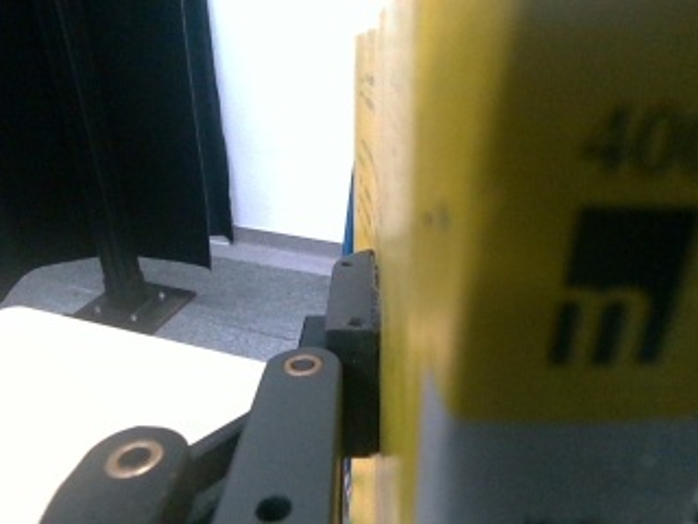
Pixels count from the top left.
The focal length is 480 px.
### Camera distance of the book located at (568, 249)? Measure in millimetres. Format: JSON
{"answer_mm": 36}

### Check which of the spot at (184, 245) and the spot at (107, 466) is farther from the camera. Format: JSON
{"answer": "spot at (184, 245)"}

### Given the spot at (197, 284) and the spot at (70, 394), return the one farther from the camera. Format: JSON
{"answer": "spot at (197, 284)"}

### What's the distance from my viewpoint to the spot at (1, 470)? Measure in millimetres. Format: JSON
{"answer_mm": 370}

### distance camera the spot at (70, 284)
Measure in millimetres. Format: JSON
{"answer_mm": 1812}

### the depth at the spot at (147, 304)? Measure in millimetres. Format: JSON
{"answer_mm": 1703}

